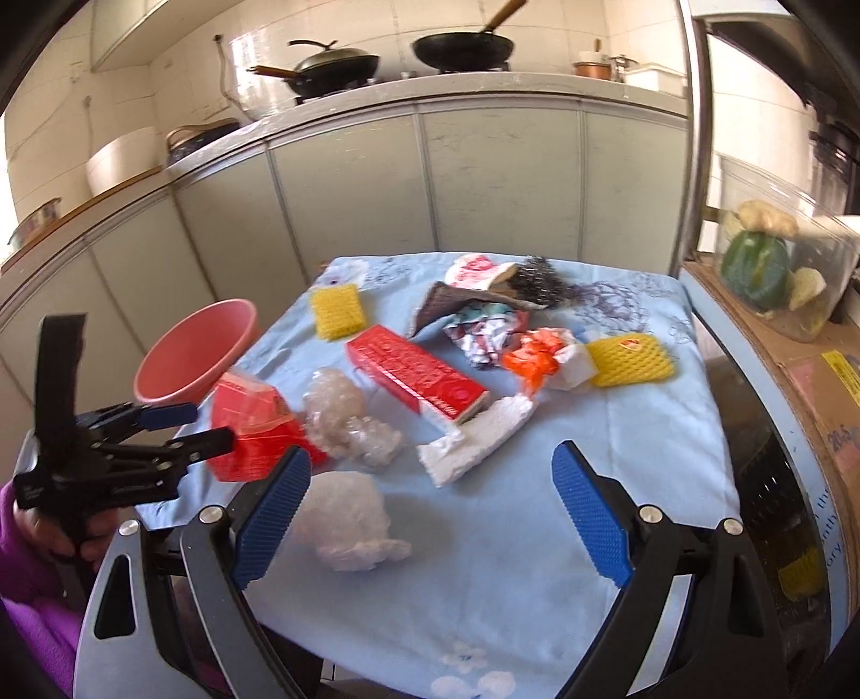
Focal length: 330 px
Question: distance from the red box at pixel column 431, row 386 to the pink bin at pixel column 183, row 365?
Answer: 45.6 centimeters.

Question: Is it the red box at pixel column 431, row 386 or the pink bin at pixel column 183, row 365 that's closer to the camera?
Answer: The red box.

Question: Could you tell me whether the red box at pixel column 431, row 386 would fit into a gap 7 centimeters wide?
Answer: Yes.

